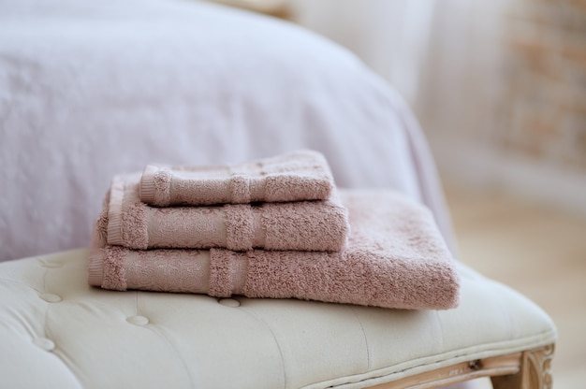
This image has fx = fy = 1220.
The estimated depth of the surface at column 198, row 143 from the camera is 57.1 inches.
The folded pink towel at column 346, row 275 lies at roughly 44.8 inches from the camera.
The vector from the folded pink towel at column 346, row 275 to the top folded towel at column 241, row 181 has a length of 5.2 inches.
As the crow flies, the surface at column 389, row 306 to the stack of folded towels at column 271, row 237 is 5.1 inches.
The vector from the surface at column 179, row 308 to the surface at column 198, row 143 has a length of 14.6 inches.
Relative to the camera, the top folded towel at column 241, row 181 sits at a depth of 45.1 inches.
